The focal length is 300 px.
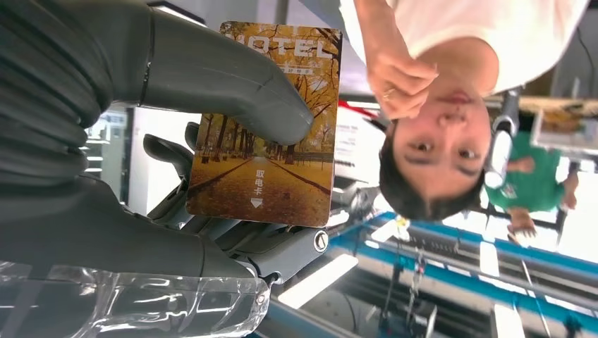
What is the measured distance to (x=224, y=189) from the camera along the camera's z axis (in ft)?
0.405

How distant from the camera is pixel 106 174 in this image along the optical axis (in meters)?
3.494

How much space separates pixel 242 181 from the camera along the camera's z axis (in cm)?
12.3

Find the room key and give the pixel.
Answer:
[259, 177]
